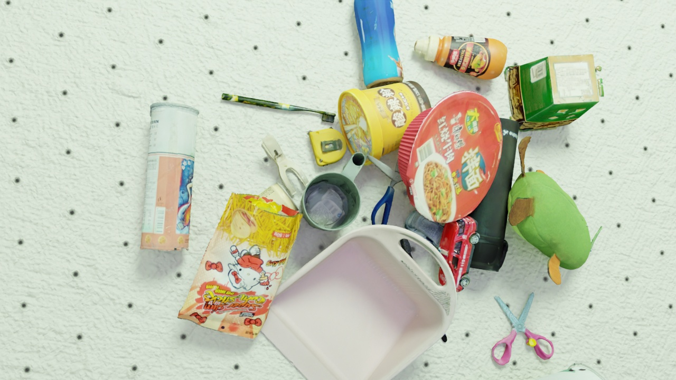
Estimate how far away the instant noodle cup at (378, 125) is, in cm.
75.5
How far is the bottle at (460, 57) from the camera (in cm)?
80.9
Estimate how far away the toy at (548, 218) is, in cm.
75.0
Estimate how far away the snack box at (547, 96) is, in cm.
79.7
